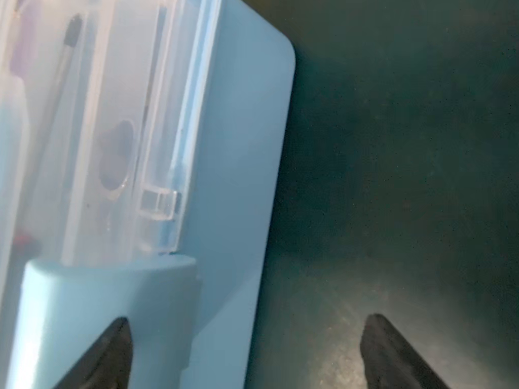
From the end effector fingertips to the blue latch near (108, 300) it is 1.5 inches.
